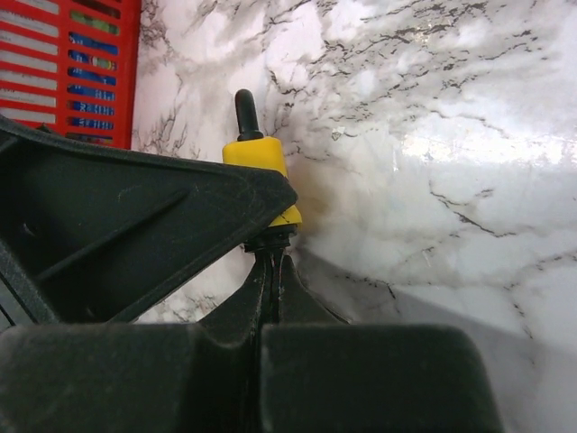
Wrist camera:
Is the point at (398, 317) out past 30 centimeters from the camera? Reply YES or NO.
NO.
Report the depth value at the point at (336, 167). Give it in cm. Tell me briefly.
The depth of the point at (336, 167) is 15.1 centimeters.
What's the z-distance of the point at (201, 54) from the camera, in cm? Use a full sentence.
In camera coordinates, the point at (201, 54) has a depth of 24.8 centimeters.
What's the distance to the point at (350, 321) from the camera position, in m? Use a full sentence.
From the lens, the point at (350, 321) is about 0.151 meters away.
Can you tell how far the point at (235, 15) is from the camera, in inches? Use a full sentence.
From the lens, the point at (235, 15) is about 8.4 inches away.
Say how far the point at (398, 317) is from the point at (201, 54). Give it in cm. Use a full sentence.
The vector from the point at (398, 317) to the point at (201, 54) has a length of 21.8 centimeters.
